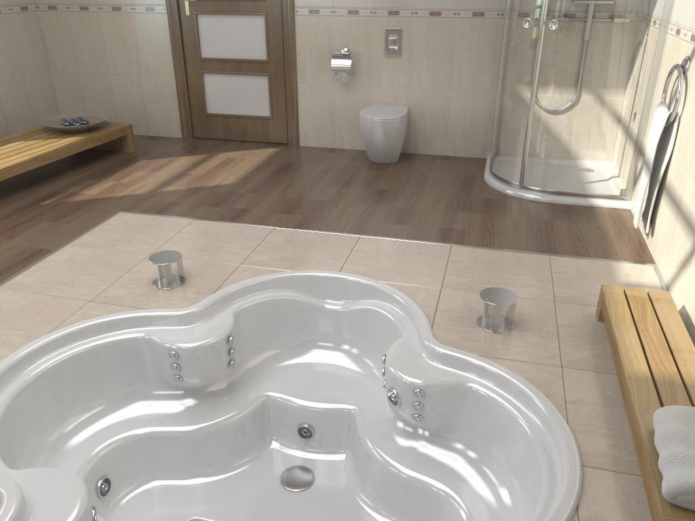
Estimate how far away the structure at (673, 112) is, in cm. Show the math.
Endpoints: (685, 56), (667, 125)
True size ≈ 34.5 cm
Size in the image = √((685 - 667)² + (125 - 56)²) = 71 px
Focal length ≈ 600 px
Depth = focal length · true size / size in the image = 600 · 34.5 / 71 = 291.5 cm
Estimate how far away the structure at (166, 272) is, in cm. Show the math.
Endpoints: (166, 250), (166, 289)
True size ≈ 18.1 cm
Size in the image = 289 - 250 = 39 px
Depth = focal length · true size / size in the image = 600 · 18.1 / 39 = 278.5 cm
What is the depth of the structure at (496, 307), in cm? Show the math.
Endpoints: (498, 287), (498, 333)
True size ≈ 18.8 cm
Size in the image = 333 - 287 = 46 px
Depth = focal length · true size / size in the image = 600 · 18.8 / 46 = 245.2 cm
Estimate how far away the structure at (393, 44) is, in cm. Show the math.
Endpoints: (393, 27), (392, 56)
True size ≈ 21.5 cm
Size in the image = √((393 - 392)² + (56 - 27)²) = 29 px
Depth = focal length · true size / size in the image = 600 · 21.5 / 29 = 444.8 cm
